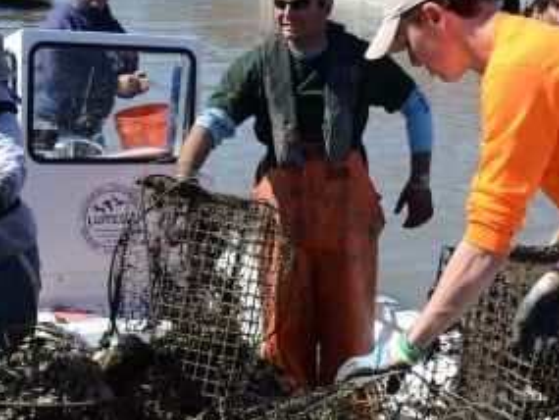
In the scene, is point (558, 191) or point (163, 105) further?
point (163, 105)

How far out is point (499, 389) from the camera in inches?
155

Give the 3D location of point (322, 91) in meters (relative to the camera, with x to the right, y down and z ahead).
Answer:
(0.16, -0.44, 4.70)

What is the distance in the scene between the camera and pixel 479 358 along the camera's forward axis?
402 cm

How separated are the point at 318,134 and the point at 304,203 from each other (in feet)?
0.86

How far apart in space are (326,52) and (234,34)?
18336 millimetres

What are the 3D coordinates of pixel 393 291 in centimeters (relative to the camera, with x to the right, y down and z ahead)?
(79, 57, 876)

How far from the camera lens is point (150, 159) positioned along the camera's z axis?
19.7 ft

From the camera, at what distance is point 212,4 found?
27464 millimetres

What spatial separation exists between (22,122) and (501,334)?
273cm

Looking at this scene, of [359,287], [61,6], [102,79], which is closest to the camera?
[359,287]

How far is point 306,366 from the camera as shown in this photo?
480 centimetres

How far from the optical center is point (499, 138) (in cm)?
264

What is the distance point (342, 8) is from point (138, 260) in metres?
23.8

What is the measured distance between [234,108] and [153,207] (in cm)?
96

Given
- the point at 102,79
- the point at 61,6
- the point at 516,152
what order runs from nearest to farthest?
the point at 516,152
the point at 102,79
the point at 61,6

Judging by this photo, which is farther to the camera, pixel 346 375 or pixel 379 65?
pixel 379 65

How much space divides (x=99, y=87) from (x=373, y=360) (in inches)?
137

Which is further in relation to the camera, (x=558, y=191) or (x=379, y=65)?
(x=379, y=65)

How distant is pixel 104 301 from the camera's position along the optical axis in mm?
6024

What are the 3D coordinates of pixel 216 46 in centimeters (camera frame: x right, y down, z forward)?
(-104, -273, 2123)

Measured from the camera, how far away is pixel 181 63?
6.05 meters

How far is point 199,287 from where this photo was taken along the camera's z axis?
159 inches
